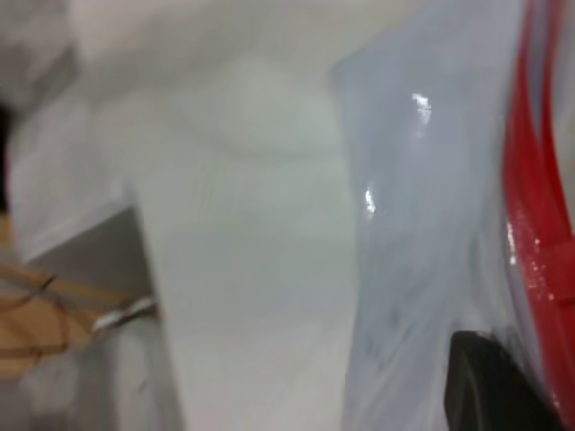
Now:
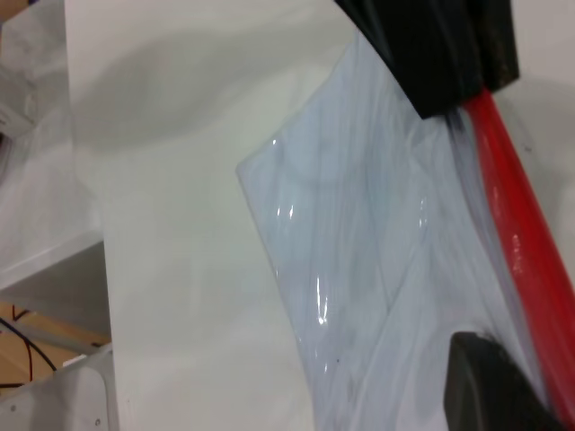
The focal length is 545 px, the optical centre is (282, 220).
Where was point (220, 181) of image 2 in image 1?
[262, 157]
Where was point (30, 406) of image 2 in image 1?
[74, 373]
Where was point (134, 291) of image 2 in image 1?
[182, 273]
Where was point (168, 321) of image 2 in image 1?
[221, 303]
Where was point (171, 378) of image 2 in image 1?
[229, 360]
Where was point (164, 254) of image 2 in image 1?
[210, 235]
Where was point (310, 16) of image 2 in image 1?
out of view
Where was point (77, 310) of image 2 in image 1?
[106, 273]
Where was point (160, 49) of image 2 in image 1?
[185, 15]
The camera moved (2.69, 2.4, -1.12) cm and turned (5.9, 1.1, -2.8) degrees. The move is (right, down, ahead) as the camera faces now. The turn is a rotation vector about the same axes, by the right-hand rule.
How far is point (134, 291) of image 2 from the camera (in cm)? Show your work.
Same point in image 1: (182, 273)
Lens distortion: small
Without the rotation = (182, 273) rotated by (-5.9, -1.1, 2.8) degrees = (166, 325)
Shift in y = 325 - 291 = 34 px
Pixels from centre = 325 - 220 = 105 px
Depth = (focal length × move down - pixels from centre × move ahead) / shift = (545 × 2.4 - 105 × (-1.12)) / 34 = (1308 - (-117.6)) / 34 = 1425.6 / 34 = 41.9 cm
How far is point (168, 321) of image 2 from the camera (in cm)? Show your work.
Same point in image 1: (221, 303)
Lens distortion: small
Without the rotation = (221, 303) rotated by (-5.9, -1.1, 2.8) degrees = (203, 358)
Shift in y = 358 - 321 = 37 px
Pixels from centre = 358 - 220 = 138 px
Depth = (focal length × move down - pixels from centre × move ahead) / shift = (545 × 2.4 - 138 × (-1.12)) / 37 = (1308 - (-154.56)) / 37 = 1462.56 / 37 = 39.5 cm
